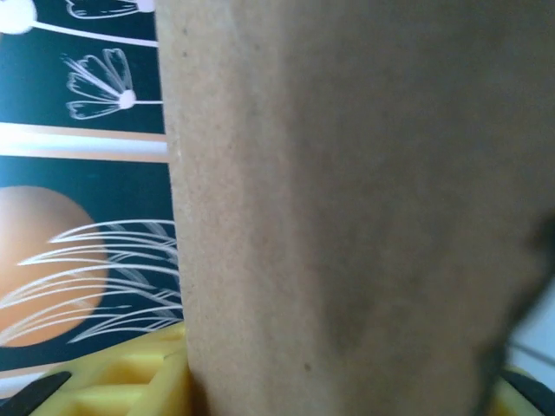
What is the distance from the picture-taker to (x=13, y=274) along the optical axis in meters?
0.48

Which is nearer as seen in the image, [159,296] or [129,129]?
[129,129]

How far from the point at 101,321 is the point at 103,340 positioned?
3.1 centimetres

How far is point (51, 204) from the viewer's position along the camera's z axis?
48.3 centimetres

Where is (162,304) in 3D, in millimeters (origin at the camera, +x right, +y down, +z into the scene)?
(-186, 156, 562)

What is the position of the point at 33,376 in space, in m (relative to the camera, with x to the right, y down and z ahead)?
(-0.358, 0.246, 0.502)

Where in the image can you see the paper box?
(347,199)

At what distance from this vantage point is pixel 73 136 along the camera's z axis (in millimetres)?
482

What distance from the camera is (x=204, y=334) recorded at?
0.220 ft

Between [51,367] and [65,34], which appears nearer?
[65,34]

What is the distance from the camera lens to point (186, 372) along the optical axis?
67 mm

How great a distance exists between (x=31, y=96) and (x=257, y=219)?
537mm

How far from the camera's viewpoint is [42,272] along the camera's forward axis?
49.0 cm

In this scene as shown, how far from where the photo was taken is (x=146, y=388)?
6.0 centimetres

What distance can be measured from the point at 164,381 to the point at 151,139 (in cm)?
50.9

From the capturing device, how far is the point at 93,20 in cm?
47.2

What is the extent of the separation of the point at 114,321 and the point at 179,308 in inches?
3.95
